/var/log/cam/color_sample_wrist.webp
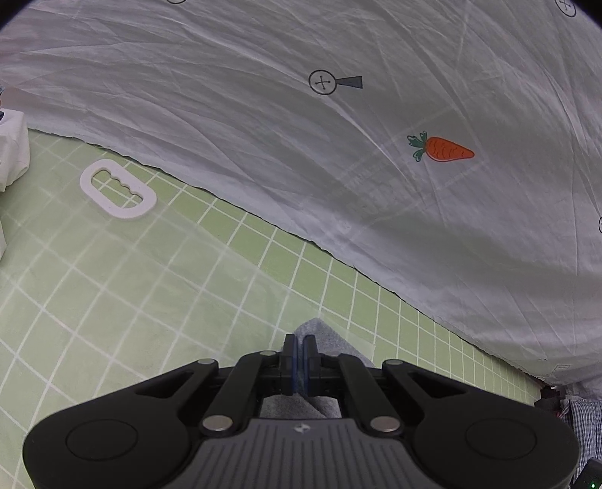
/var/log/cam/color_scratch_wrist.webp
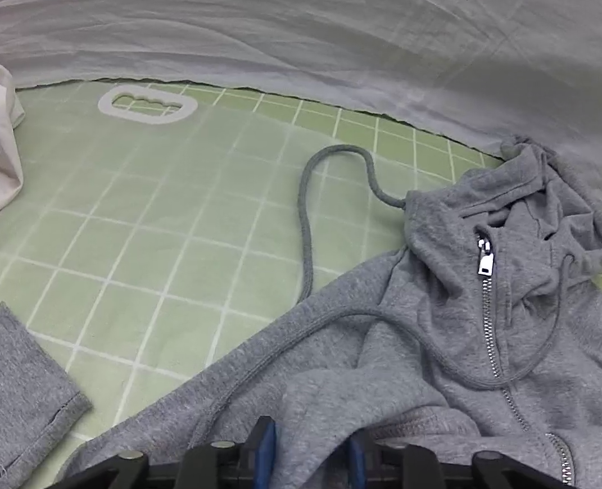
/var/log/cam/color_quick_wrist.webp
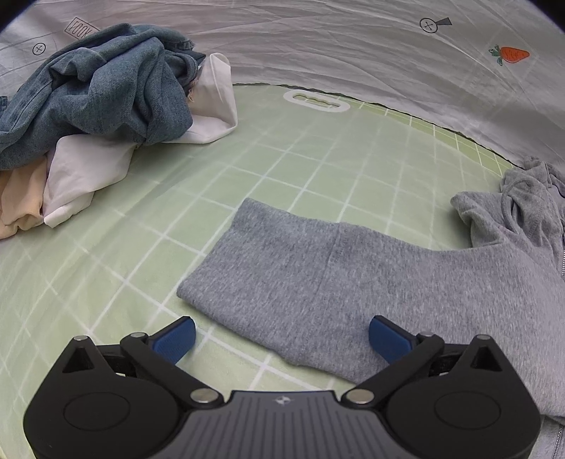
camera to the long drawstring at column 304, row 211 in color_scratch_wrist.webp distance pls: Close to 29.7 cm.
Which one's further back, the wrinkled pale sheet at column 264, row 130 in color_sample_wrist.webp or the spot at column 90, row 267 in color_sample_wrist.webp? The wrinkled pale sheet at column 264, row 130 in color_sample_wrist.webp, I'd say.
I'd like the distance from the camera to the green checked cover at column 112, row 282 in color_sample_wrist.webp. Around 20.1 cm.
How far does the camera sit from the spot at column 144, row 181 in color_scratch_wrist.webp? Around 29.8 cm.
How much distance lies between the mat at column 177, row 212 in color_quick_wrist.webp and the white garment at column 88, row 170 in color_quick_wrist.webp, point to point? roughly 11.0 cm
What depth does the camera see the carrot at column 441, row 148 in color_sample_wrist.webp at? Looks like 26.7 cm.
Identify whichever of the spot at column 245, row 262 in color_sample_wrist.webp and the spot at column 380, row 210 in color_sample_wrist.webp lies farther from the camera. That's the spot at column 380, row 210 in color_sample_wrist.webp.
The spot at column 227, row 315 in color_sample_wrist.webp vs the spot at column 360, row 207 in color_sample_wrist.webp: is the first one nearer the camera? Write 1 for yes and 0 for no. 1
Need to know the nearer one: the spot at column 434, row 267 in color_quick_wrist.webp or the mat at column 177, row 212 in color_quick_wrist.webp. Looks like the spot at column 434, row 267 in color_quick_wrist.webp.
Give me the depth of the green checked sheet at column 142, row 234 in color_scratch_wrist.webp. I'd estimate 26.6 cm.
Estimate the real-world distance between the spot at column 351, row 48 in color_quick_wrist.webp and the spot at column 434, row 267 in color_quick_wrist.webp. Close to 37.0 cm.
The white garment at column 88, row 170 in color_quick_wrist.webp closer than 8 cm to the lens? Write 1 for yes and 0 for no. 0
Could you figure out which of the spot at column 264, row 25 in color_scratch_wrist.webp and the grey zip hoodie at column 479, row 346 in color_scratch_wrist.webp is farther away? That would be the spot at column 264, row 25 in color_scratch_wrist.webp.
